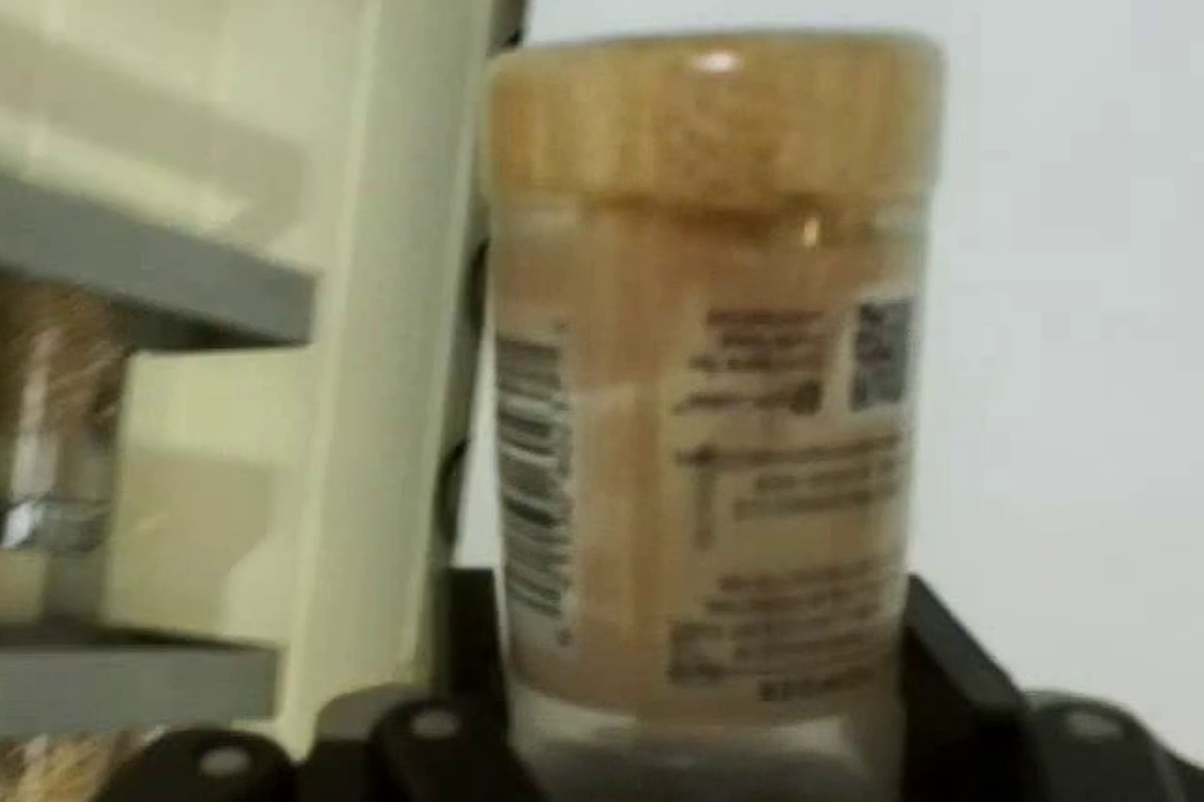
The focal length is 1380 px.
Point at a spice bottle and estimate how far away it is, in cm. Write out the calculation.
Position in the image: (721, 431)
Endpoints: (498, 459), (912, 469)
Size in the image = √((912 - 498)² + (469 - 459)²) = 414 px
Real size ≈ 4.0 cm
Depth = focal length × real size / size in the image = 1380 × 4.0 / 414 = 13.3 cm
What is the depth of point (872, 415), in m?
0.127
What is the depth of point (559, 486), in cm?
13.3
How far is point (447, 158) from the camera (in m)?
0.673
